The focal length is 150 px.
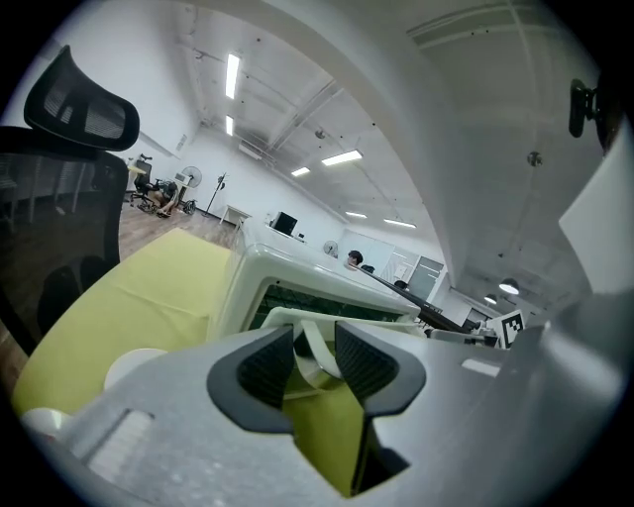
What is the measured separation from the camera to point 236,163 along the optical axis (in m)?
4.468

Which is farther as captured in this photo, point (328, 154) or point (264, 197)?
point (264, 197)

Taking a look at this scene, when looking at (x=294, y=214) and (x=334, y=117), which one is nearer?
(x=334, y=117)

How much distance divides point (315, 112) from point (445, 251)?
13.751 ft

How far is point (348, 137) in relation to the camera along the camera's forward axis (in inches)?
120.02

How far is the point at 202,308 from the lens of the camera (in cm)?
33.4

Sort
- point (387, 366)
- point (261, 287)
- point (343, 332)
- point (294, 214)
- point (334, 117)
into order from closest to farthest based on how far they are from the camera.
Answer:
point (387, 366) → point (343, 332) → point (261, 287) → point (334, 117) → point (294, 214)

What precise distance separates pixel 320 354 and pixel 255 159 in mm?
6213

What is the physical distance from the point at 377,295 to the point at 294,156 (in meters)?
5.843

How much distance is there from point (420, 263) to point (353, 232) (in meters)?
2.932

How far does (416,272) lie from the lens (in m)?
4.461

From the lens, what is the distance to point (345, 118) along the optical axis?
99.49 inches

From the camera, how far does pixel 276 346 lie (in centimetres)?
7.9

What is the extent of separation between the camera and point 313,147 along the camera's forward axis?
3.947m

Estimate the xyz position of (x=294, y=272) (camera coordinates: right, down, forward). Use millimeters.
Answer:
(-20, 21, 139)

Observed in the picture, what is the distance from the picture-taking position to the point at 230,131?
11.056 ft

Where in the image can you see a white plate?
[139,362]

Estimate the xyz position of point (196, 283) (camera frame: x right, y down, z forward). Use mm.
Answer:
(-391, 108, 407)
